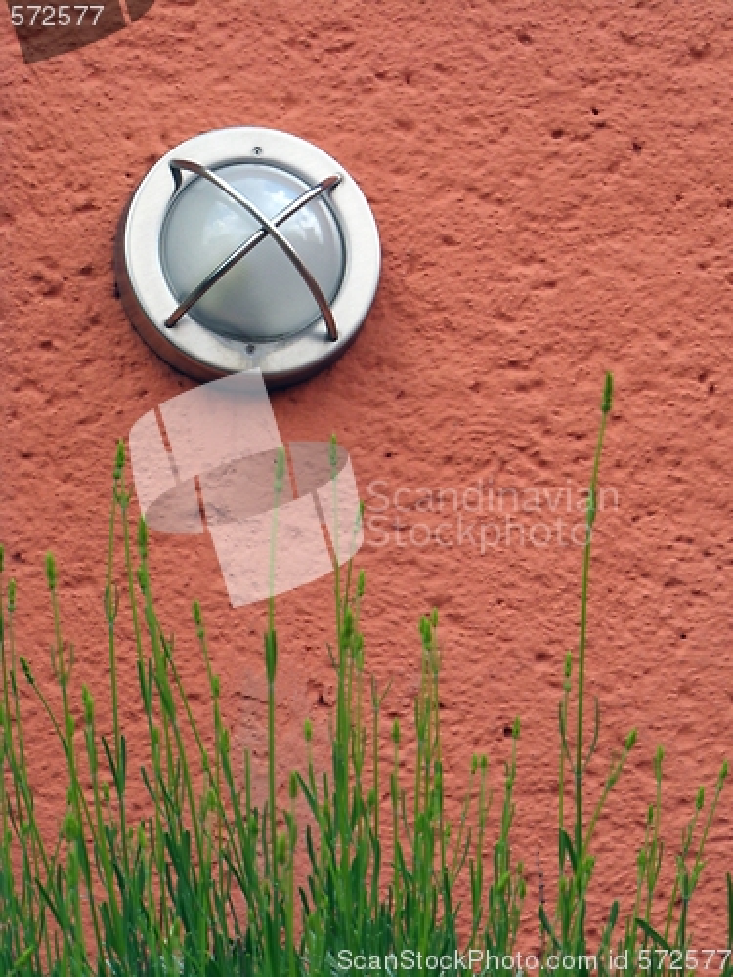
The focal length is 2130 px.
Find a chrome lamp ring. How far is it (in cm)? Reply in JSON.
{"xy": [190, 329], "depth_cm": 169.1}
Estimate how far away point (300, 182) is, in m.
1.718
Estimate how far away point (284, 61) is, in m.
1.745
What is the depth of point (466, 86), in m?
1.764
